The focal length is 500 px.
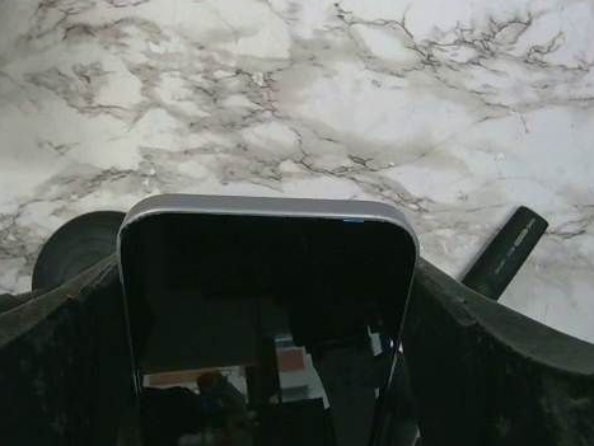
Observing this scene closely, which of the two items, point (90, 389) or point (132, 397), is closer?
point (90, 389)

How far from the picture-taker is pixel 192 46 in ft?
1.270

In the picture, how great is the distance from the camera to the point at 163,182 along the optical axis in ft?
1.264

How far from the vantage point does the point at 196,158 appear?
384 mm

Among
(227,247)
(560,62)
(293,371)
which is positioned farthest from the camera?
(560,62)

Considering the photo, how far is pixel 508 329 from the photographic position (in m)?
0.086

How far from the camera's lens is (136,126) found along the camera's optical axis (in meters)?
0.388

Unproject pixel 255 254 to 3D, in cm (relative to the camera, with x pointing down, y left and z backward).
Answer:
(0.7, 1.0, -11.4)

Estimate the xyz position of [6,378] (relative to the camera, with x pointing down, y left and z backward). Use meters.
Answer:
(0.025, 0.047, -0.080)

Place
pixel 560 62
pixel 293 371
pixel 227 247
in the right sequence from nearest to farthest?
pixel 227 247, pixel 293 371, pixel 560 62

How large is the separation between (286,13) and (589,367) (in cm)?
37.1

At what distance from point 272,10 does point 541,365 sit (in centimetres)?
37.1

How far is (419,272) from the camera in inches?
4.99

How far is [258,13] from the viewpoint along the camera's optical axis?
385 millimetres

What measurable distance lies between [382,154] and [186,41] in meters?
0.179

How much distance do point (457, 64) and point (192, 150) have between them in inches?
8.39

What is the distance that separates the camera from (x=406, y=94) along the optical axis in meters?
0.376

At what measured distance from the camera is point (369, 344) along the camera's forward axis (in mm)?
131

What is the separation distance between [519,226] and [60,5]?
39.9cm

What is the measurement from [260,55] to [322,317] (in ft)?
0.995

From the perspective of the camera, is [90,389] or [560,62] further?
[560,62]

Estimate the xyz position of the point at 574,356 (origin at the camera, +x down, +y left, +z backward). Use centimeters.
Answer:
(1.9, -3.9, -7.2)

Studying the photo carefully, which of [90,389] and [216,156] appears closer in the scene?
[90,389]
